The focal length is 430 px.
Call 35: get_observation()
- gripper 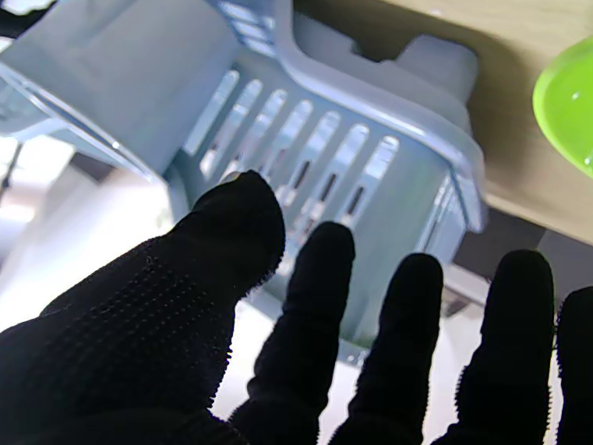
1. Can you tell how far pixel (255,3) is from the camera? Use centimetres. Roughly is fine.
33 centimetres
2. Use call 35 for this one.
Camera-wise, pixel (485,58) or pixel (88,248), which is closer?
Pixel (485,58)
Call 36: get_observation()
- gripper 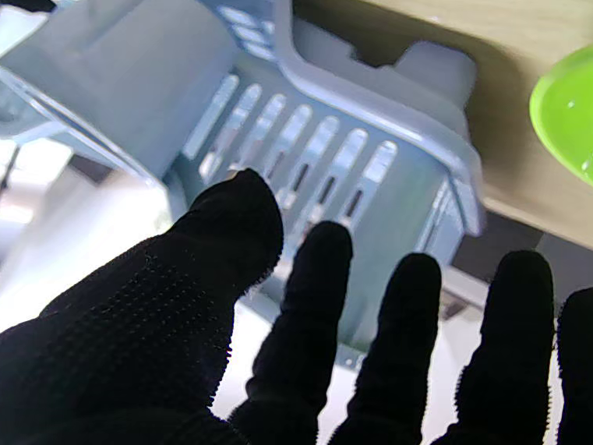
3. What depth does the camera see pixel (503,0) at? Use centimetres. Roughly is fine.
19 centimetres
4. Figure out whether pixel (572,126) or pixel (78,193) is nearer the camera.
Pixel (572,126)
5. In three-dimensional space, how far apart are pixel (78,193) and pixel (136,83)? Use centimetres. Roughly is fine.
99 centimetres
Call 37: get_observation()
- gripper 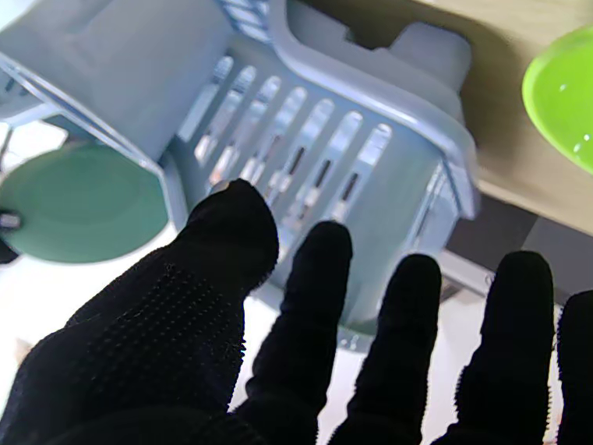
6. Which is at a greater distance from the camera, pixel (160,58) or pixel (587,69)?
Pixel (160,58)
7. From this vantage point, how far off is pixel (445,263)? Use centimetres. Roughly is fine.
62 centimetres
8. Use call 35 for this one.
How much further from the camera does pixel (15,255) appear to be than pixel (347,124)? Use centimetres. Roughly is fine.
92 centimetres
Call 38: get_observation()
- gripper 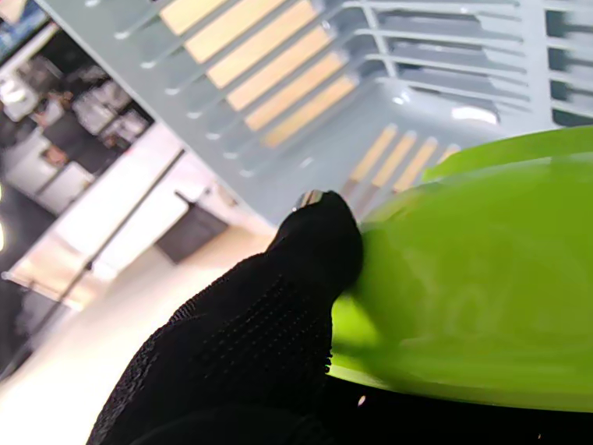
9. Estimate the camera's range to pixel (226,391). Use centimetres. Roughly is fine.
6 centimetres
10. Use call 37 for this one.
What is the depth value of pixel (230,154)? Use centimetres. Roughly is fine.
28 centimetres
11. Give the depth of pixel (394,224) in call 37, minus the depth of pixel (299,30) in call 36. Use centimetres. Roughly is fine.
-4 centimetres
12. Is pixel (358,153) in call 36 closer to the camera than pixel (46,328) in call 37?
Yep
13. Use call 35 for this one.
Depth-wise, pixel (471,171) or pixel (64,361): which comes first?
Pixel (64,361)
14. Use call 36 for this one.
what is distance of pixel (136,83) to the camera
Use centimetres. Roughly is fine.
26 centimetres
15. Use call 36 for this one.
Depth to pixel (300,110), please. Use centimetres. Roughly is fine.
27 centimetres
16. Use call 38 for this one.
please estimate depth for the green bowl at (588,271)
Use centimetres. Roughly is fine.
8 centimetres
